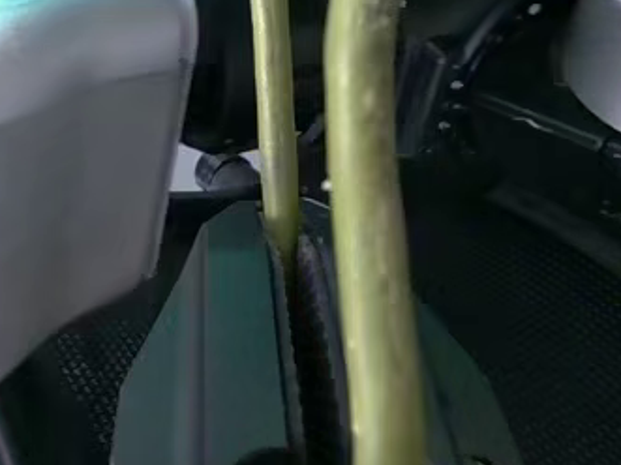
Any idea how far point (445, 432) is from point (181, 284)?
A: 6.1 cm
B: 2.9 cm
C: 0.6 cm
D: 1.4 cm
B: 2.9 cm
What's the straight distance from point (475, 169) over to point (156, 34)?
A: 3.9 cm
B: 6.0 cm
C: 14.1 cm
D: 9.2 cm
C: 14.1 cm
From the camera, how far is point (181, 284)?
A: 3.6 cm
B: 7.8 cm
C: 16.9 cm
B: 7.8 cm
